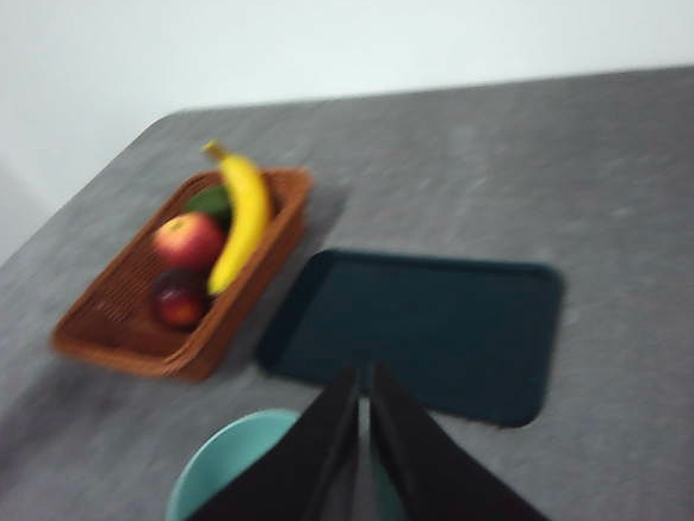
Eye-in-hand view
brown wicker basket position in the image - x=121, y=324
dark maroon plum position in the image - x=180, y=299
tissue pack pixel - Not in this picture.
